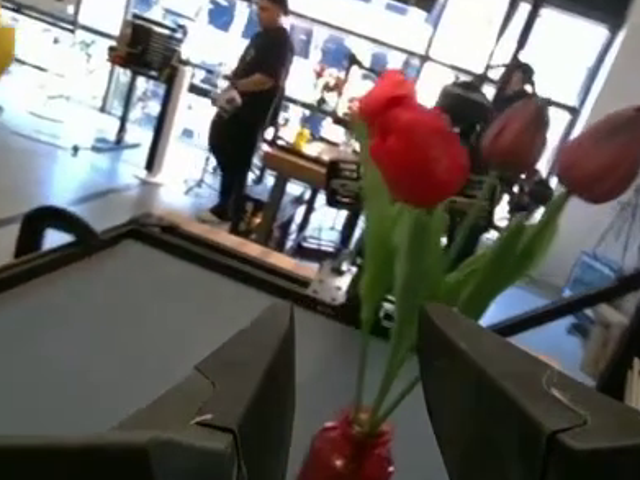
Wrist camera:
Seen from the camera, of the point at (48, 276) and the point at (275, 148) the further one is the point at (275, 148).
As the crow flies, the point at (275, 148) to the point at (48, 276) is 1.69 meters.
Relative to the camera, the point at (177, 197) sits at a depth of 3.91 meters.
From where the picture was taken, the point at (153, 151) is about 4.06 meters away.
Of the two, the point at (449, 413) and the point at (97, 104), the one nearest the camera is the point at (449, 413).
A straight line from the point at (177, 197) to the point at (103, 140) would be 1.24 meters long.
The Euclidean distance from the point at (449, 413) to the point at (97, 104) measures 5.25 meters.
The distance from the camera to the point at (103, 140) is 4.62 meters.
